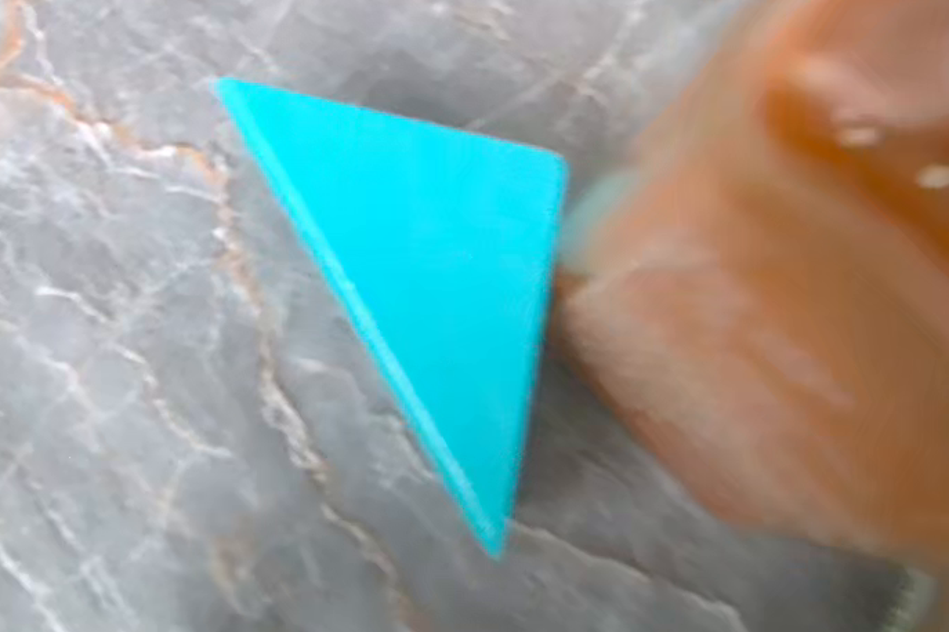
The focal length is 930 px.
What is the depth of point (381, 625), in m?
0.122
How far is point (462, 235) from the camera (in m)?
0.102
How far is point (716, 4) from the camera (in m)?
0.138
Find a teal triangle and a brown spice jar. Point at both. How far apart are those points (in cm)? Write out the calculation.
Teal triangle: pixel (433, 246), depth ≈ 10.2 cm
Brown spice jar: pixel (904, 318), depth ≈ 5.1 cm
Difference in the image plane ≈ 2.1 cm
Depth difference = 10.2 − 5.1 = 5.1 cm
Total distance = √(difference in the image plane² + depth difference²) = √(2.1² + 5.1²) = 5.5 cm
